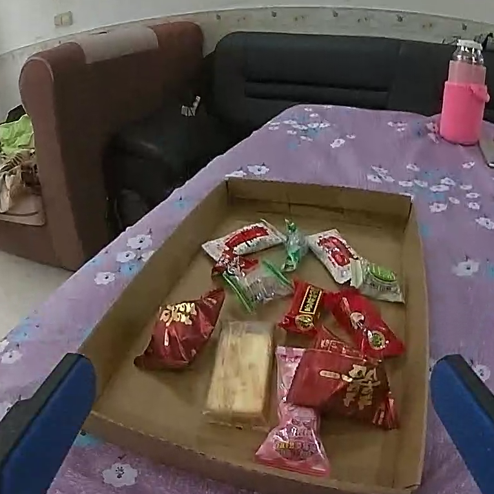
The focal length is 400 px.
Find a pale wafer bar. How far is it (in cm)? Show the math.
Pixel: (239, 372)
Edges: (212, 370), (271, 374)
Apparent size = √((271 − 212)² + (374 − 370)²) = 59 px
Actual size ≈ 3.8 cm
Depth = focal length × actual size / apparent size = 400 × 3.8 / 59 = 25.8 cm
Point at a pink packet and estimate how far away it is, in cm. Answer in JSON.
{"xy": [294, 443], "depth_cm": 18.9}
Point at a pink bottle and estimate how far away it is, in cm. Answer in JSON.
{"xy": [462, 97], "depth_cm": 59.2}
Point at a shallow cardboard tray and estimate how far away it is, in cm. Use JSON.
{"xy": [139, 323], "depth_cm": 28.7}
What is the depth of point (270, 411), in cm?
22.5
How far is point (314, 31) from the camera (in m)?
1.668
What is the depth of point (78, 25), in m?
2.021
